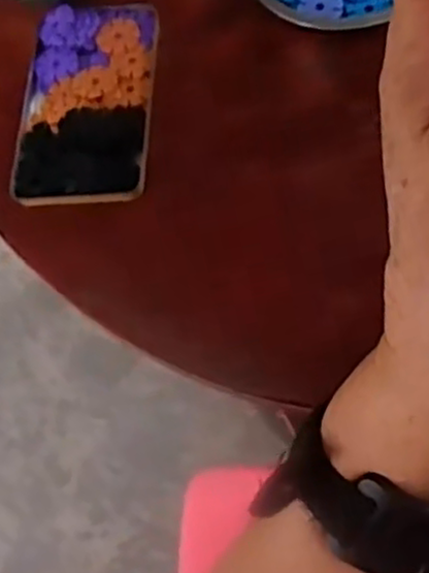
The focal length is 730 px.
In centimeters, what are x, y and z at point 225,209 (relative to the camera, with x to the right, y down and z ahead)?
(0.9, -5.1, 49.3)

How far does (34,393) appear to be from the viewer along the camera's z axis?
1.08 metres

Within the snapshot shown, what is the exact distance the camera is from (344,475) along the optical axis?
0.698ft

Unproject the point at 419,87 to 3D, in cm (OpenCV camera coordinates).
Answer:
(5.2, -5.0, 18.1)

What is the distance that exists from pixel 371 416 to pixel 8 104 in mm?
446

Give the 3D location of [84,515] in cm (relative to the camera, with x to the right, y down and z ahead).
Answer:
(-16.4, 29.7, 96.1)

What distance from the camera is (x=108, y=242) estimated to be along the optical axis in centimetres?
50.6

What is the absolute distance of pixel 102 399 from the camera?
1044mm

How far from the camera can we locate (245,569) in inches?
9.88

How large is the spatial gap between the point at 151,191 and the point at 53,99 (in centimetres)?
10.9

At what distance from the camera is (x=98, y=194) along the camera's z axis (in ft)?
1.71

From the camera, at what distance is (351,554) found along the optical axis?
0.22 metres

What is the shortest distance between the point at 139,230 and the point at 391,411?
1.087 feet

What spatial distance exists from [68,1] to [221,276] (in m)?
0.25

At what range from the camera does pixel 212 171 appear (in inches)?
19.82

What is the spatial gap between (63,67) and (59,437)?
57.3 cm

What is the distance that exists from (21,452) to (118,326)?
61.1cm

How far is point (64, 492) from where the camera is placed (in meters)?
0.97
